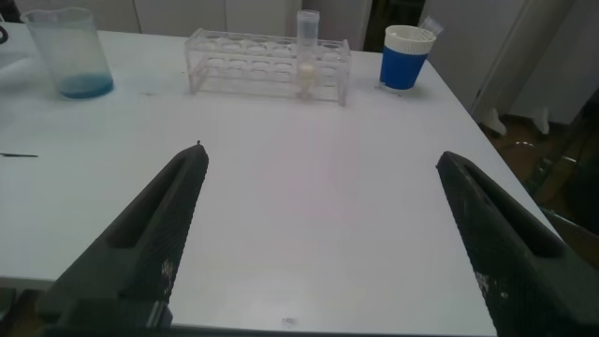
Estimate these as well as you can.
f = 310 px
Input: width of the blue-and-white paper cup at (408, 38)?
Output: 6 centimetres or so.
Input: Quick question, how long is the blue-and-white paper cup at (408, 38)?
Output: It's 10 centimetres long.
